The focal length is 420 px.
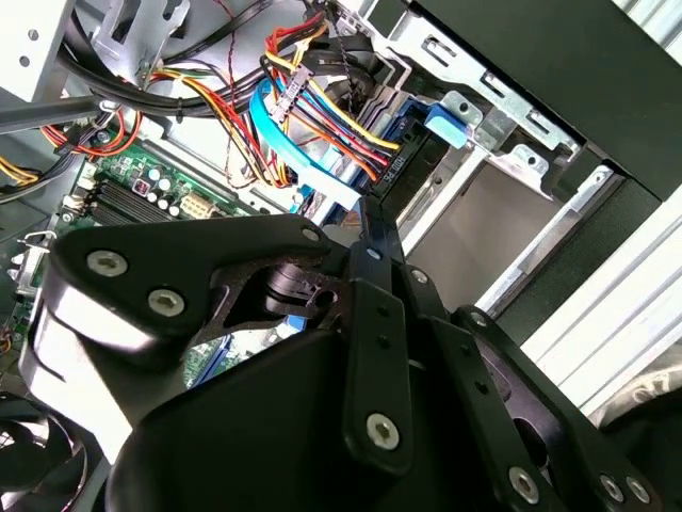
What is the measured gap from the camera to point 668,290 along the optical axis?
1.226ft

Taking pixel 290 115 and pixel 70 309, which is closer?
pixel 70 309

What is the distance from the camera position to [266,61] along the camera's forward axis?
15.5cm

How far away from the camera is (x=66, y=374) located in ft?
0.24

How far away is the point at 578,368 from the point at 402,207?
332 millimetres

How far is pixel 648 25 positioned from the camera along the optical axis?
0.959ft

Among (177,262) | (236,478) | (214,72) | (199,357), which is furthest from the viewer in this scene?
(199,357)

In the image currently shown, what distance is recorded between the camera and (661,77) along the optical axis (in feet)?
0.47

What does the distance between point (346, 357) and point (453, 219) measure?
0.25 m

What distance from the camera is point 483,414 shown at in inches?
3.07

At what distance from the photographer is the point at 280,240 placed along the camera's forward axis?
10.3cm

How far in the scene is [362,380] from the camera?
7.3 cm

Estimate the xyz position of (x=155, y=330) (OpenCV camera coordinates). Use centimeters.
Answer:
(-2.9, 1.2, 6.5)

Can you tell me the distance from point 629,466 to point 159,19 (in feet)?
0.91

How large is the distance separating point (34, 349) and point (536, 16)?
0.16m

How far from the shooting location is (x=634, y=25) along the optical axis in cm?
13.7

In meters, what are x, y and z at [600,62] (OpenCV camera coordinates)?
(0.088, -0.064, 0.140)

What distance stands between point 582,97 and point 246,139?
0.553 ft

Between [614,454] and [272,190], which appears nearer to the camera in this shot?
[614,454]

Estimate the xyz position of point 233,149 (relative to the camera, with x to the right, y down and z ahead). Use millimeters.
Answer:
(-78, -77, 312)

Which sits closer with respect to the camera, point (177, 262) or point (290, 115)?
point (177, 262)

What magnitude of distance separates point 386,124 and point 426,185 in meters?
0.03

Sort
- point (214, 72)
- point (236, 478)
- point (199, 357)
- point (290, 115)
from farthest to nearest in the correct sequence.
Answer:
point (199, 357)
point (214, 72)
point (290, 115)
point (236, 478)
